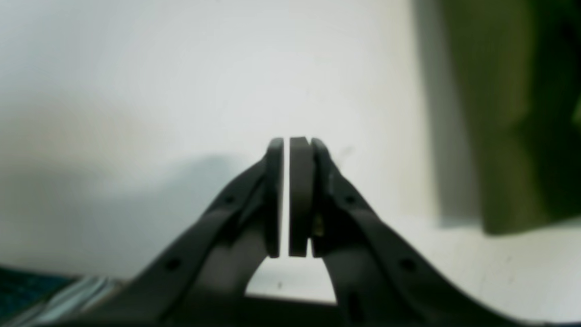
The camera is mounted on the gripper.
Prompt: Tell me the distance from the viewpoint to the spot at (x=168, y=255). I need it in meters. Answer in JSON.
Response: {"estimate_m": 0.064}

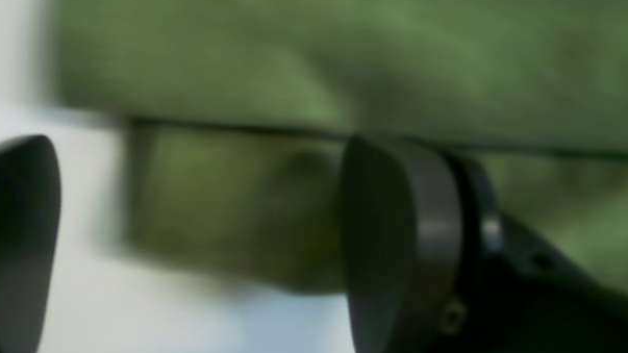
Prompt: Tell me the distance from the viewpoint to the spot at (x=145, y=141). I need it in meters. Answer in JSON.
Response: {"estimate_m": 0.129}

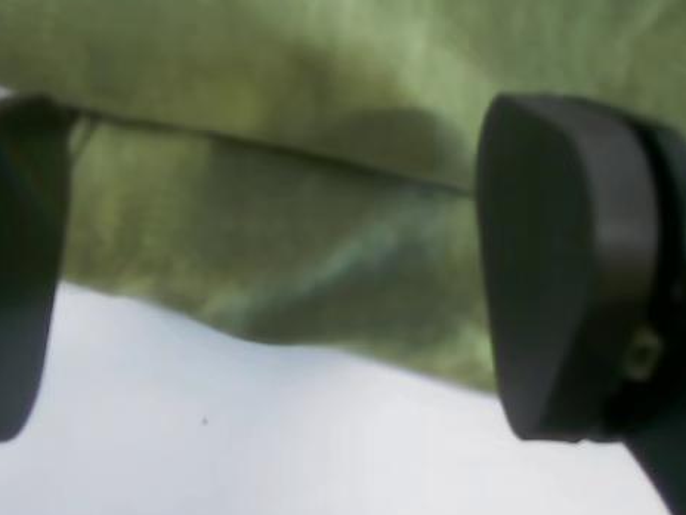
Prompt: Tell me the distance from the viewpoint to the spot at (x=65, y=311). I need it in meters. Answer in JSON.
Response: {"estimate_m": 0.141}

